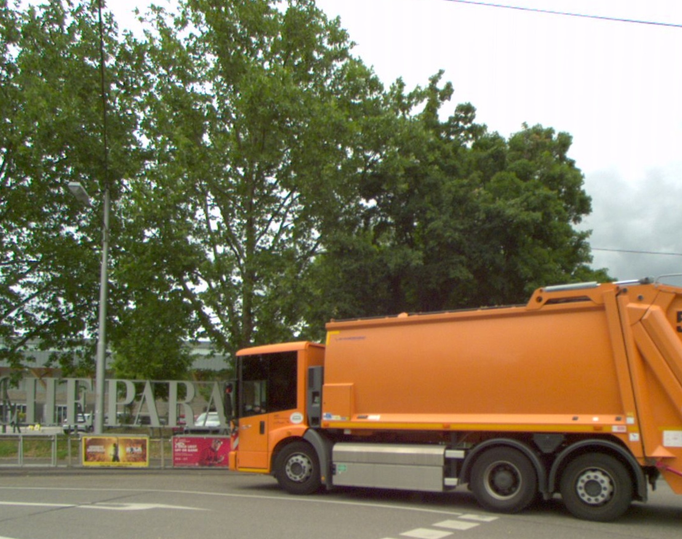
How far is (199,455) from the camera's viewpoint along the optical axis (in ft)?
51.8

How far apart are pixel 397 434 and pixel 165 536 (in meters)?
3.84

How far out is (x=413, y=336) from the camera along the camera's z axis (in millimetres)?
9261

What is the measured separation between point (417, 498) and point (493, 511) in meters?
2.16

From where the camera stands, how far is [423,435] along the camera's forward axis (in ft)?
28.1

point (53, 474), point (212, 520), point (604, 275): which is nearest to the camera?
point (212, 520)

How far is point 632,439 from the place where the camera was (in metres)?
6.86

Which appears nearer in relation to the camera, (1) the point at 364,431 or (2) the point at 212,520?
(2) the point at 212,520

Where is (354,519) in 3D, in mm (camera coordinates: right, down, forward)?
(208, 3813, 8108)

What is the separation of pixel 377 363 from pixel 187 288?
1381cm

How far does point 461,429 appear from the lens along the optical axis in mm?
8560

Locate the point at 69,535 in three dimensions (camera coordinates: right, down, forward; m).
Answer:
(-3.53, 3.42, 7.02)

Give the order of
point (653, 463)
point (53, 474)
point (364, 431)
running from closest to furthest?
point (653, 463) < point (364, 431) < point (53, 474)

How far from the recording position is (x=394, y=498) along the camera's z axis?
9.97m

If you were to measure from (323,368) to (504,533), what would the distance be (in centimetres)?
491

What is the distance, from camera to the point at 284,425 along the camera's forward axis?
33.4 ft

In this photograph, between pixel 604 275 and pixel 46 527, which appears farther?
pixel 604 275

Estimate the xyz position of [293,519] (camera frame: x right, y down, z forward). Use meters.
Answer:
(-0.74, 3.77, 8.07)

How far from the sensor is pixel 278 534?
696cm

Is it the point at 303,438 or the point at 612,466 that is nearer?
the point at 612,466

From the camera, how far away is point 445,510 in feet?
28.7

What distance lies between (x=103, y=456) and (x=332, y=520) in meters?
10.4

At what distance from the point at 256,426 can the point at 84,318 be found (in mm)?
19240
